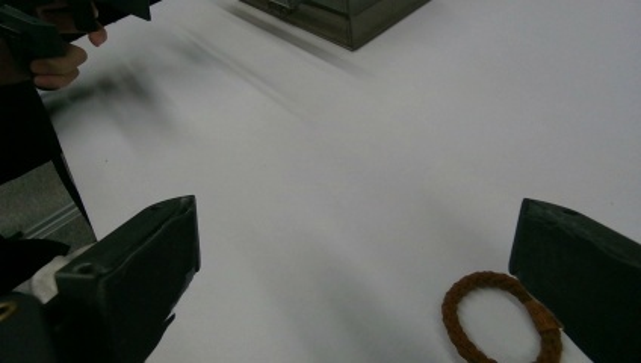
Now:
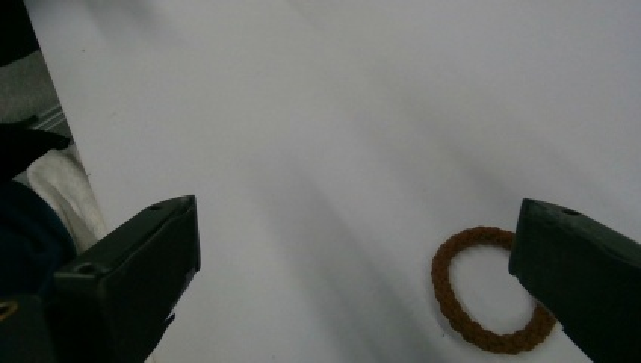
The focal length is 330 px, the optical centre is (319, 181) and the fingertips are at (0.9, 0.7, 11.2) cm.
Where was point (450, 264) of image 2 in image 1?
[457, 309]
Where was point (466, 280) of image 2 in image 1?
[475, 323]
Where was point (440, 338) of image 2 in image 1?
out of view
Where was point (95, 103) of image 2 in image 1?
[117, 202]
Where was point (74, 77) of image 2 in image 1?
[97, 182]
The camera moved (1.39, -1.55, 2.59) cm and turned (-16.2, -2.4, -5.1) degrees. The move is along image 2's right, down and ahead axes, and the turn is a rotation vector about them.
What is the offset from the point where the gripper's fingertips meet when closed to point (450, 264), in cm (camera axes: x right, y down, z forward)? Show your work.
In image 1: (457, 309)
Lens distortion: small
With the camera's turn undone = (457, 309) rotated by (16.2, 2.4, 5.1) degrees = (456, 223)
Disparity in y = 223 − 264 = -41 px
Pixels from centre = 223 − 181 = 42 px
Depth = (focal length × move down − pixels from centre × move ahead) ÷ disparity = (330 × (-1.55) − 42 × 2.59) ÷ (-41) = (-511.5 − 108.78) ÷ (-41) = -620.28 ÷ (-41) = 15.1 cm
Right of the camera = (x − centre x) × depth ÷ focal length = (450 − 319) × 15.1 ÷ 330 = 6.0 cm
Down from the camera = (y − centre y) × depth ÷ focal length = (264 − 181) × 15.1 ÷ 330 = 3.8 cm
Offset = (right, down, depth) − fingertips = (6.0, 3.8, 15.1) − (0.9, 0.7, 11.2) = (5.1, 3.1, 3.9) cm
Is that point where the fingertips would close? no
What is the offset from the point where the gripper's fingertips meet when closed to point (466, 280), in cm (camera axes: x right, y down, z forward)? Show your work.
In image 1: (475, 323)
Lens distortion: small
With the camera's turn undone = (475, 323) rotated by (16.2, 2.4, 5.1) degrees = (470, 236)
Disparity in y = 236 − 280 = -44 px
Pixels from centre = 236 − 181 = 55 px
Depth = (focal length × move down − pixels from centre × move ahead) ÷ disparity = (330 × (-1.55) − 55 × 2.59) ÷ (-44) = (-511.5 − 142.45) ÷ (-44) = -653.95 ÷ (-44) = 14.9 cm
Right of the camera = (x − centre x) × depth ÷ focal length = (466 − 319) × 14.9 ÷ 330 = 6.6 cm
Down from the camera = (y − centre y) × depth ÷ focal length = (280 − 181) × 14.9 ÷ 330 = 4.5 cm
Offset = (right, down, depth) − fingertips = (6.6, 4.5, 14.9) − (0.9, 0.7, 11.2) = (5.7, 3.8, 3.7) cm
Is that point where the fingertips would close? no
